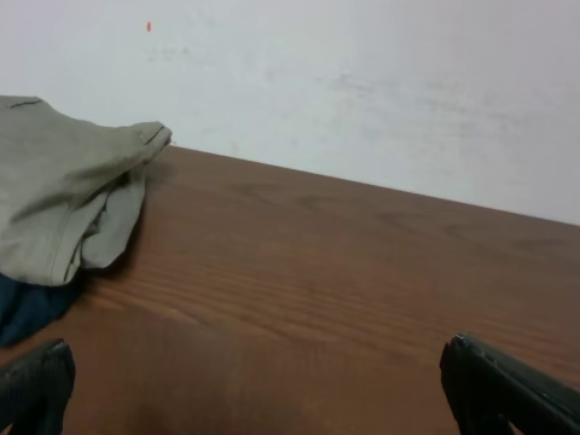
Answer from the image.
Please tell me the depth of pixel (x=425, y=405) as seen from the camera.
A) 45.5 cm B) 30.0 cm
B
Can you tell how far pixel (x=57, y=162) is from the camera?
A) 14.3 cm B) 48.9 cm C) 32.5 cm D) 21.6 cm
C
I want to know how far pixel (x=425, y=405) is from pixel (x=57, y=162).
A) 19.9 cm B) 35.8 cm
B
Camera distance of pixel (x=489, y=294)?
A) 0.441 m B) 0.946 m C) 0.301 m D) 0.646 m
A
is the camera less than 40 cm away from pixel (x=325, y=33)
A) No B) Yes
A
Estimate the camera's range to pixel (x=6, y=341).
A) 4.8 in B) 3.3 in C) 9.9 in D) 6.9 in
C
